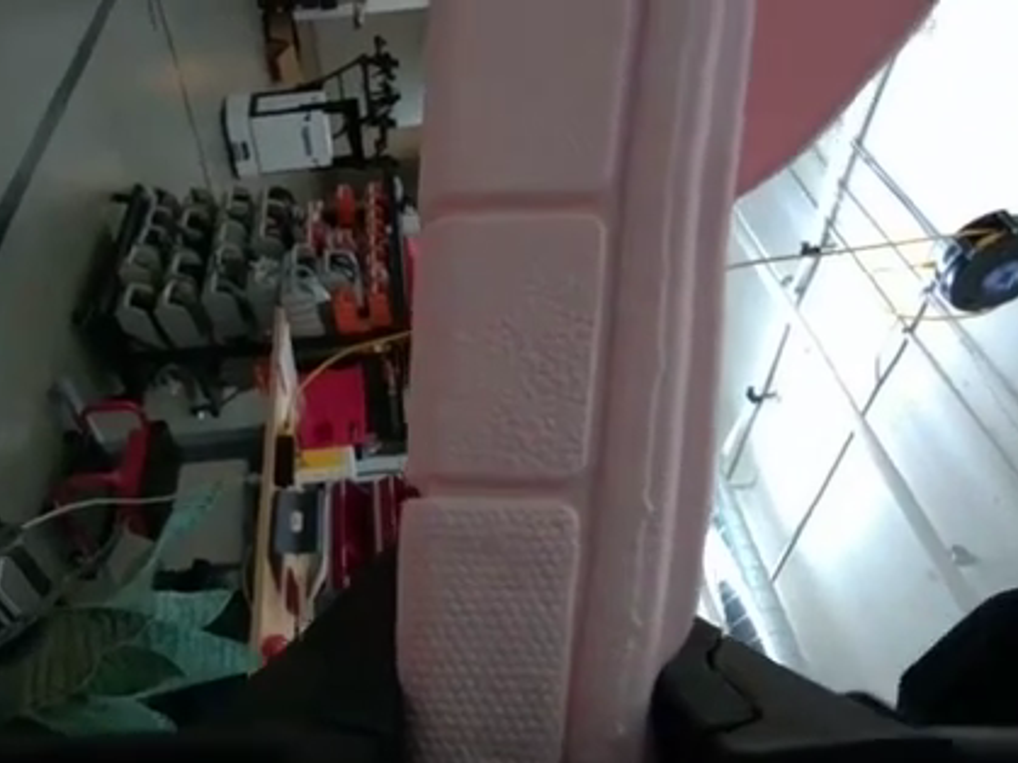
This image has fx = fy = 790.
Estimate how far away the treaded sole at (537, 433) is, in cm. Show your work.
Physical size ~ 2.7 cm
Endpoints: (414, 426), (708, 443)
Size in pixels = sqrt((708 - 414)**2 + (443 - 426)**2) = 294 px
Depth = focal length * physical size / size in pixels = 790 * 2.7 / 294 = 7.3 cm
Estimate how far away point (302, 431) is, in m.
2.782
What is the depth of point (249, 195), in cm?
348.5
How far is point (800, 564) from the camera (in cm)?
381.0
